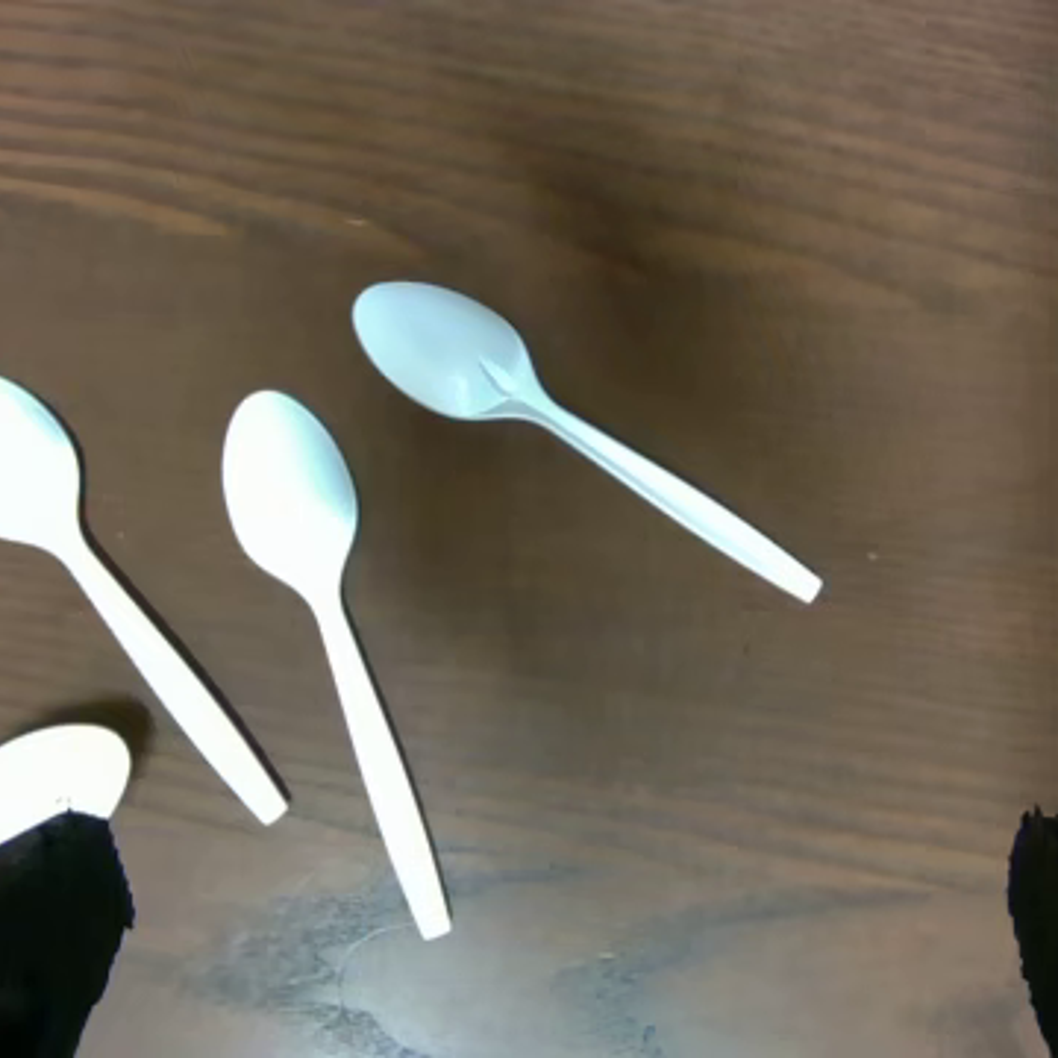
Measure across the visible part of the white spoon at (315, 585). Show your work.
Actual size ~ 15.4 cm
Endpoints: (260, 392), (403, 892)
Size in pixels = sqrt((403 - 260)**2 + (892 - 392)**2) = 520 px
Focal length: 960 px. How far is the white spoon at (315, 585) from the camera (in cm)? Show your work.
Depth = focal length * actual size / size in pixels = 960 * 15.4 / 520 = 28.4 cm
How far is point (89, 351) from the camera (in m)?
0.293
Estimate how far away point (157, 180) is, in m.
0.303
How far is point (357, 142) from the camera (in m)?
0.309
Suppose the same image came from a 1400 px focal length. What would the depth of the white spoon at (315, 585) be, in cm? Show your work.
Depth = focal length * actual size / size in pixels = 1400 * 15.4 / 520 = 41.5 cm
